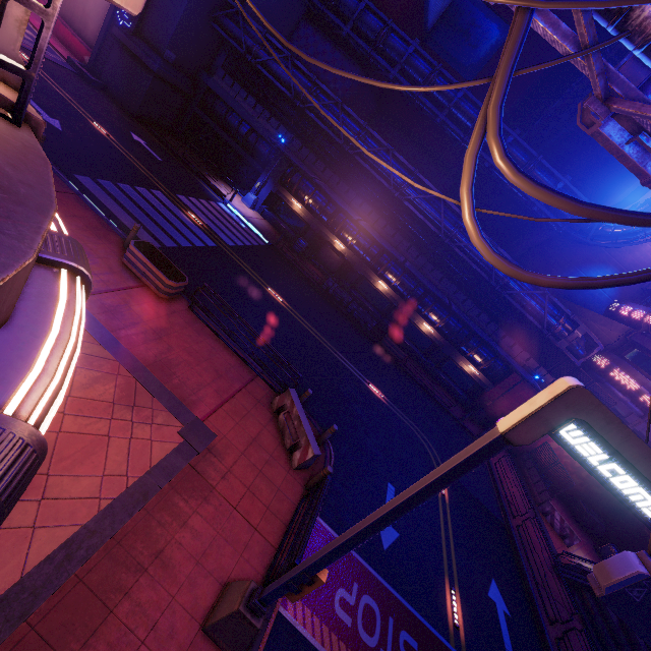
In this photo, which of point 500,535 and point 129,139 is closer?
point 500,535

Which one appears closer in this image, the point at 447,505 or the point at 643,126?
the point at 643,126

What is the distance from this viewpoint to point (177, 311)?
11.6 m

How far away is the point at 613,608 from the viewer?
3979mm

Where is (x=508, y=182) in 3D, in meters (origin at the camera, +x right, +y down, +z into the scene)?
(14.38, -11.26, 25.64)

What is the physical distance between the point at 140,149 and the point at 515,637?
3096 cm

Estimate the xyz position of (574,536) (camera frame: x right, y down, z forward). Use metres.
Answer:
(15.62, 13.25, 20.44)

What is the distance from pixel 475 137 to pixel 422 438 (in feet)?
54.1

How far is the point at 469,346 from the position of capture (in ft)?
87.7

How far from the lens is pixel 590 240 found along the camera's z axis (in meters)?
24.2

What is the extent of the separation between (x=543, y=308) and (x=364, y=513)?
2111 centimetres

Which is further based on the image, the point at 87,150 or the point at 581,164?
the point at 581,164

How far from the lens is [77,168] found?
14.5m

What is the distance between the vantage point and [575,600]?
15883 mm

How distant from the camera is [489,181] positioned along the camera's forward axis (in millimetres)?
40969

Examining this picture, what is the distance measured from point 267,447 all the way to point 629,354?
31116 mm

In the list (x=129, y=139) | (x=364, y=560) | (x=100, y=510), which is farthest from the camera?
(x=129, y=139)

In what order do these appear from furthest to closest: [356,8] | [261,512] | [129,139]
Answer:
1. [356,8]
2. [129,139]
3. [261,512]

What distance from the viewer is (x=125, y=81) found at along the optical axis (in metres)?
24.4

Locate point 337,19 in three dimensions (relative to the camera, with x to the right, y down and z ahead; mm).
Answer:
(903, -23609, 25141)

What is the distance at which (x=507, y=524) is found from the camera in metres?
17.5

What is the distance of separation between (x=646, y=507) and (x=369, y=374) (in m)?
16.1

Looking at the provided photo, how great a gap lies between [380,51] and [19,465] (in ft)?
109
